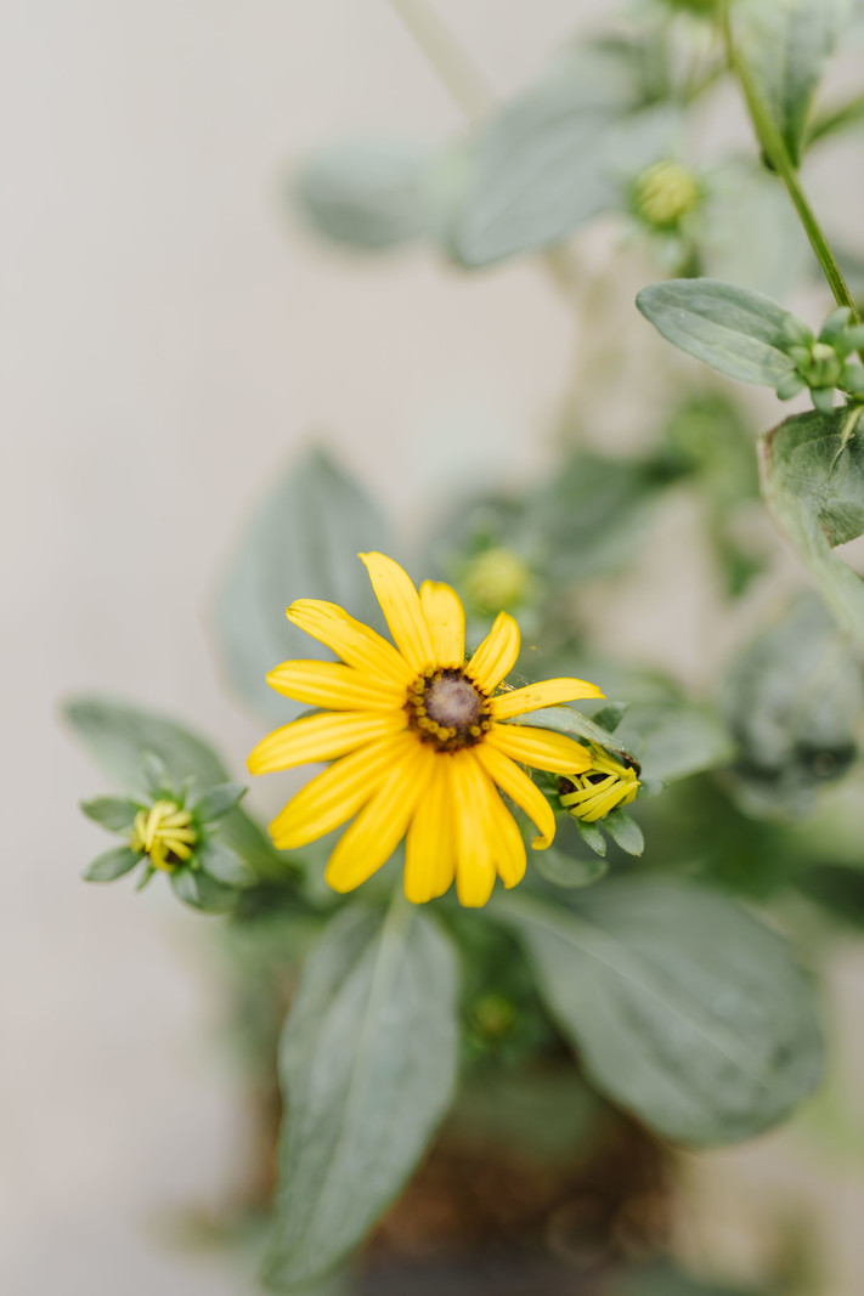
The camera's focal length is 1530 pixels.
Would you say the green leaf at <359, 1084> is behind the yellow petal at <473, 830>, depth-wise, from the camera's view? Yes.
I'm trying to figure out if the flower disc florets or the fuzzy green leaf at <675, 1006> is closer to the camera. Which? Closer: the flower disc florets
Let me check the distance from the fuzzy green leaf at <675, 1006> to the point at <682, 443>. Just about 14.7 cm.
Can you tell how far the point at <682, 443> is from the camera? The camera is 40.0 cm from the point at <682, 443>.
